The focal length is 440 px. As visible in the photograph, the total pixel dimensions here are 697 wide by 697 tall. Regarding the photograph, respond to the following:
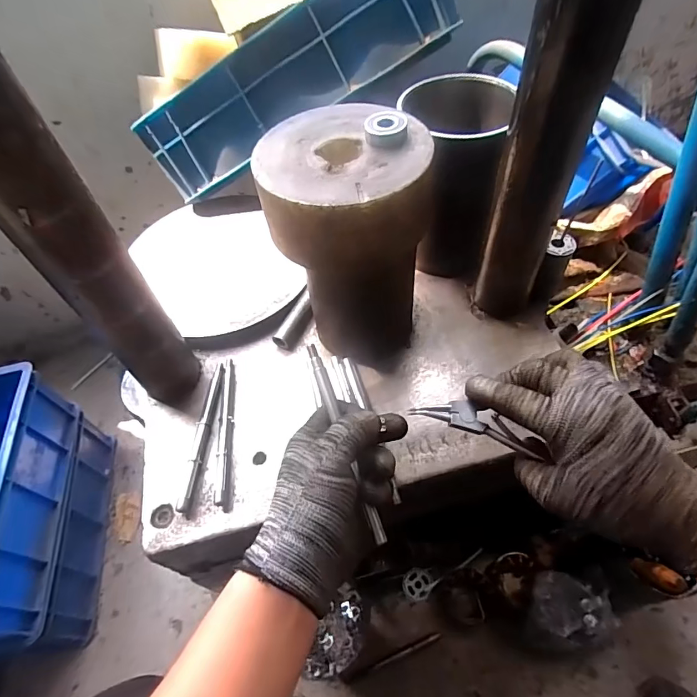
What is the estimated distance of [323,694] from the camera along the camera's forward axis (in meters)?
0.685

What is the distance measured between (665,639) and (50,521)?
97.4 centimetres

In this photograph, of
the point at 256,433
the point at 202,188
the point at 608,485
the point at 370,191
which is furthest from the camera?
the point at 202,188

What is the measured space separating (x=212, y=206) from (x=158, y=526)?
45.5 centimetres

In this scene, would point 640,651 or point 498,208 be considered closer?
point 498,208

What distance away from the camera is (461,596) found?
716mm

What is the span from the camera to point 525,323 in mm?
511

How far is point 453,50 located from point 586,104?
443 mm

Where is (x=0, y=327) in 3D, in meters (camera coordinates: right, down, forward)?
(-0.843, -0.052, 1.067)

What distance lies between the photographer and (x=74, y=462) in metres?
0.786

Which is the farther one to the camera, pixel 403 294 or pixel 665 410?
pixel 665 410

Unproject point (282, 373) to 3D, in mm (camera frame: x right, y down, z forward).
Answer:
(-77, 29, 510)

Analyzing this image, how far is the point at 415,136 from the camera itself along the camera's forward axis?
359 mm

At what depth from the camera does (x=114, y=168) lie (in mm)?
866

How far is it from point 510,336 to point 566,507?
0.800 feet

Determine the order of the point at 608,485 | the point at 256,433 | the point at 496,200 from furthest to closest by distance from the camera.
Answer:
the point at 256,433, the point at 496,200, the point at 608,485

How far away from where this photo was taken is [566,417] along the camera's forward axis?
0.941 feet

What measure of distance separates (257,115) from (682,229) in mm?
518

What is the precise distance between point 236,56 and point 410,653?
0.867 meters

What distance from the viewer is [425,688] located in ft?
2.148

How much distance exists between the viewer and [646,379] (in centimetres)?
55.2

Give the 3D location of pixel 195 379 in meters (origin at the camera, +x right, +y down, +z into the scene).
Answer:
(-0.172, 0.035, 0.493)

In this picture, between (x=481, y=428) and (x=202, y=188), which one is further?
(x=202, y=188)
